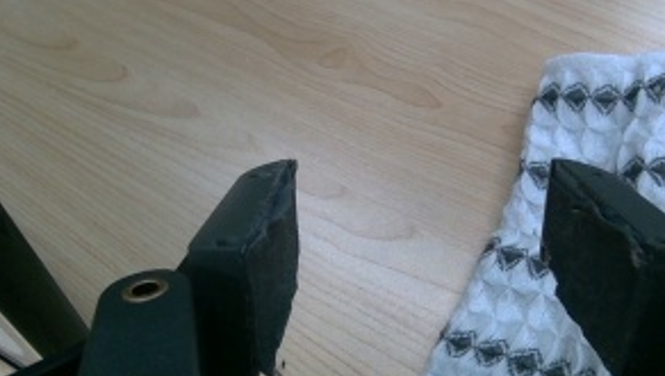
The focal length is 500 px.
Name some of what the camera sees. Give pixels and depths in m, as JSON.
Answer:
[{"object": "cloth", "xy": [629, 112], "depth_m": 0.166}]

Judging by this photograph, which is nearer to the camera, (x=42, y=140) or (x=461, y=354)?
(x=461, y=354)

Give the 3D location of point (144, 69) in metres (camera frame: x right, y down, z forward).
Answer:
(-0.093, -0.060, 0.256)

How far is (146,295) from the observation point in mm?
69

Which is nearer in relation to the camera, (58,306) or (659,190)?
(58,306)

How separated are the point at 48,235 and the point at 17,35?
0.133 metres

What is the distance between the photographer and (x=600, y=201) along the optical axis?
3.03 inches

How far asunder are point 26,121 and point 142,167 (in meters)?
0.072

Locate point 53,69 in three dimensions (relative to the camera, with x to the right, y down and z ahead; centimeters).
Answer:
(-14.3, -6.1, 26.7)

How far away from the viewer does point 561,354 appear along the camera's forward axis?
13.9 cm

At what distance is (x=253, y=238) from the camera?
7.4cm

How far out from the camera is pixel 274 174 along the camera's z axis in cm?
9.4

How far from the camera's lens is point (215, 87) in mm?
242

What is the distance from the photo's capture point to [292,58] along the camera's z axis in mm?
243

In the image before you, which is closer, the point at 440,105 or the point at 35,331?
the point at 35,331

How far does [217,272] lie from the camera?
0.231 ft

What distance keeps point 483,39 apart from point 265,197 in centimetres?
18.1

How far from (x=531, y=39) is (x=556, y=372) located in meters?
0.154
